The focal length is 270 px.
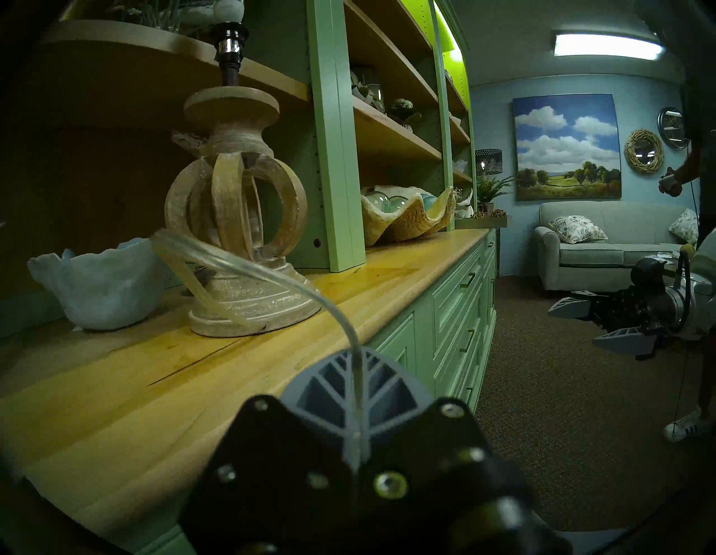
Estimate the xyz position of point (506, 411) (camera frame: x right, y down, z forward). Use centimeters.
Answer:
(65.4, 58.0, 110.3)

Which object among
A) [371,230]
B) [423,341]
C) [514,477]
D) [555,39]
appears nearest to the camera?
[514,477]

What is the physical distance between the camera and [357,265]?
0.535 meters

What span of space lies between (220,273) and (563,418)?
4.506ft

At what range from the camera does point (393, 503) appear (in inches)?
1.87

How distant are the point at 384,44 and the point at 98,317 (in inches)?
35.78

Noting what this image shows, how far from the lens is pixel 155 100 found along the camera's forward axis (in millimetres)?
323

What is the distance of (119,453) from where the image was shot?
97 mm

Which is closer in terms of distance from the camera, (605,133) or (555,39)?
(555,39)

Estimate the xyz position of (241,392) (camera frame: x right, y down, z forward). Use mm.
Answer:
(-67, 66, 150)

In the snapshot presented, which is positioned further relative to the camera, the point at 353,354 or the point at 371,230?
the point at 371,230

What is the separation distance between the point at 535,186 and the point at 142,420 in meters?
3.699

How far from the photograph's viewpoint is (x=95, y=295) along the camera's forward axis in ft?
0.740

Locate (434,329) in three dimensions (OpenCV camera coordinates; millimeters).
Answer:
(153, 101, 532)

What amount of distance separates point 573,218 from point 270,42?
117.10 inches

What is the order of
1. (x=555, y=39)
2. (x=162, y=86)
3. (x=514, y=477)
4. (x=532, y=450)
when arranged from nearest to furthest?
(x=514, y=477) < (x=162, y=86) < (x=532, y=450) < (x=555, y=39)

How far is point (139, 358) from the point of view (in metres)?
0.195

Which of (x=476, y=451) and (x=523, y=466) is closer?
(x=476, y=451)

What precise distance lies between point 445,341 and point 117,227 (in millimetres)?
697

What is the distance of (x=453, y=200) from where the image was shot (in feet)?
3.018

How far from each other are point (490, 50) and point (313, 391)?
3.445 meters

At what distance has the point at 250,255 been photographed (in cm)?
24.4

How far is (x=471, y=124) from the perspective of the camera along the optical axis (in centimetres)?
188.6
